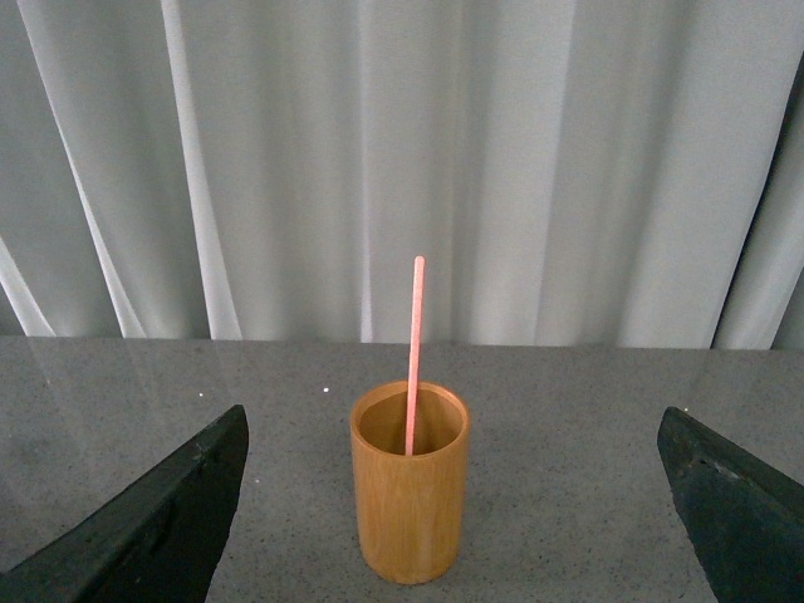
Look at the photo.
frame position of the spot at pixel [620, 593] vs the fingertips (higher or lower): Lower.
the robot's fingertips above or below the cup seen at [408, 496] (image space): Above.
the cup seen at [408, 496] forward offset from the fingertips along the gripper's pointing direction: 14.0 centimetres.
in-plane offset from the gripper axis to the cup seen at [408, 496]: Left: 0.5 centimetres / down: 19.5 centimetres.
